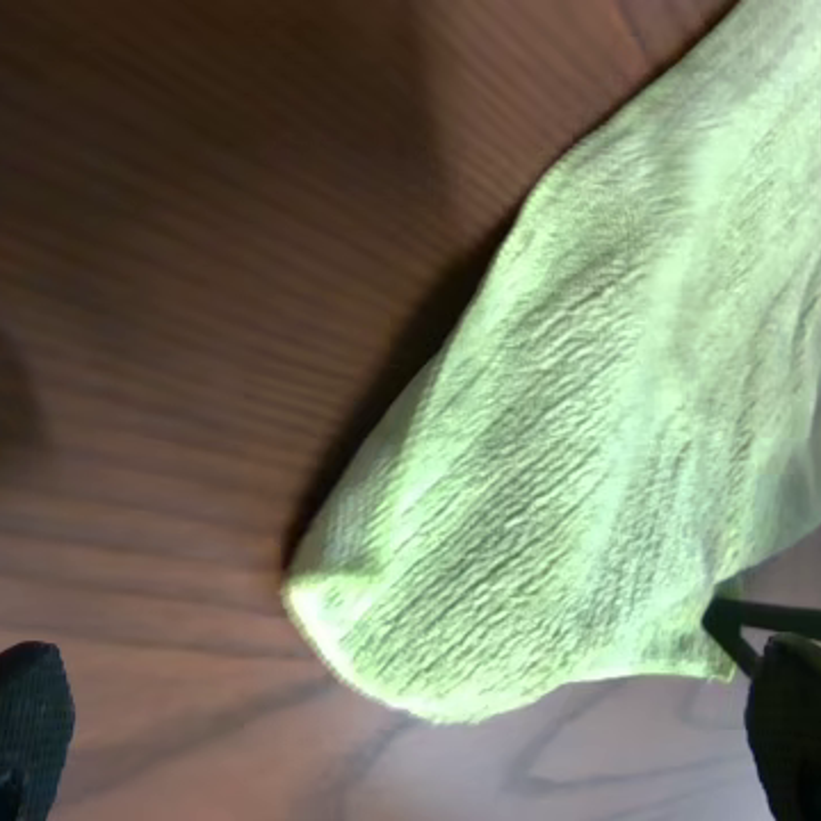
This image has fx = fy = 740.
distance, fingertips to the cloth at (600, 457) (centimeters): 12.9
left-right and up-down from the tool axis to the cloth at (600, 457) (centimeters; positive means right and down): (5.8, 3.0)
